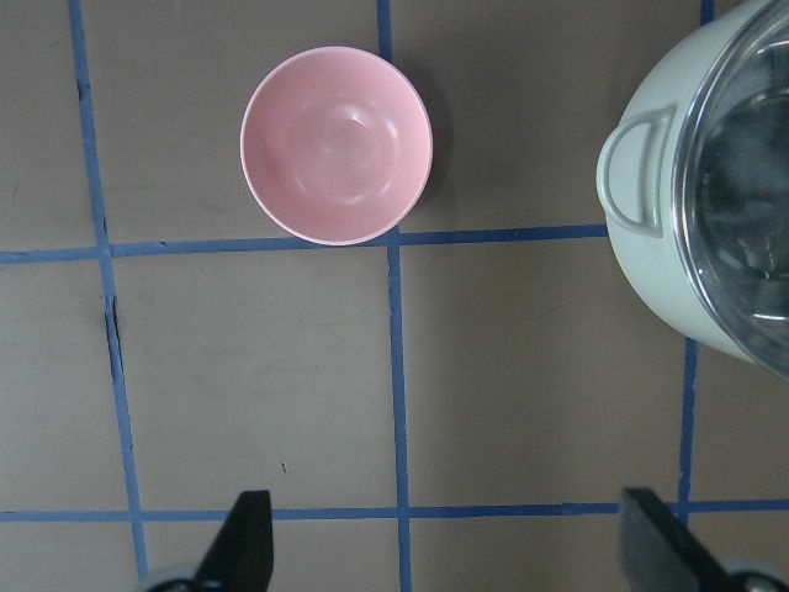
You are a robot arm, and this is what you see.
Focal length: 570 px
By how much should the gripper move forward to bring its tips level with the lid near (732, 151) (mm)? 260 millimetres in the pointing direction.
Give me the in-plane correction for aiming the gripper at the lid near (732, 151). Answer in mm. I'd say 226 millimetres to the right and 136 millimetres up.
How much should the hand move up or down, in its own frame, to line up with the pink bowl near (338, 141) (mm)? The up/down offset of the pink bowl near (338, 141) from the tool axis, in the tool frame, is 148 millimetres up.
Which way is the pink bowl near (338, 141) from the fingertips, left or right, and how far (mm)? Roughly 58 millimetres to the left.
